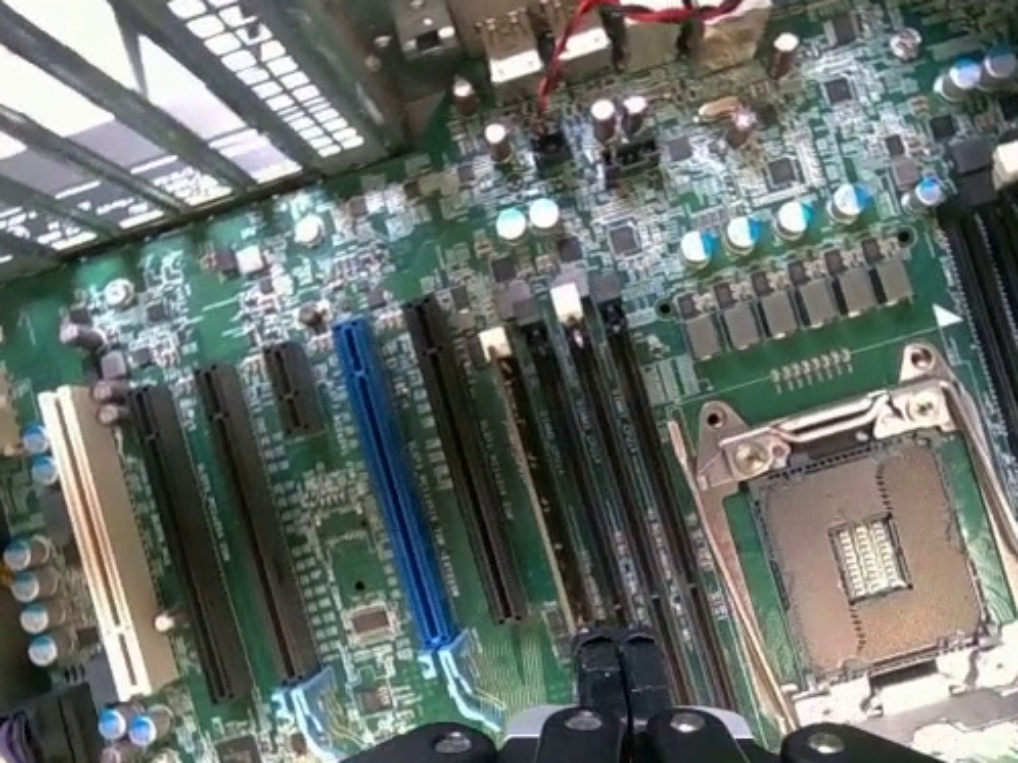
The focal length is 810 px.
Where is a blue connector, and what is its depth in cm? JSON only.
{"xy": [354, 336], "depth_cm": 21.4}
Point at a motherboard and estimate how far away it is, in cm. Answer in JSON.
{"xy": [767, 361], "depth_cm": 21.6}
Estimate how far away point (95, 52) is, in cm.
14.6
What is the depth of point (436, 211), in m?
0.223
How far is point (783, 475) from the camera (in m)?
0.212
